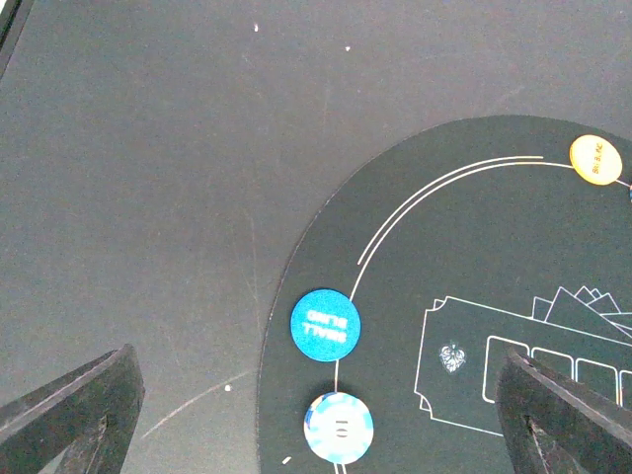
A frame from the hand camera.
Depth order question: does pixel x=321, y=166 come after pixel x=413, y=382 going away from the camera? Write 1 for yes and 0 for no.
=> 1
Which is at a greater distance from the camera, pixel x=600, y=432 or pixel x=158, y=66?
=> pixel x=158, y=66
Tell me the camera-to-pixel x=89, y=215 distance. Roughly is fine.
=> 27 cm
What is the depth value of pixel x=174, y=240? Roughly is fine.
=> 28 cm
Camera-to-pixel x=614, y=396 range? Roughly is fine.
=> 28 cm
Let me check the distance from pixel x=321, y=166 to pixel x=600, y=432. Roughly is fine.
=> 27 cm
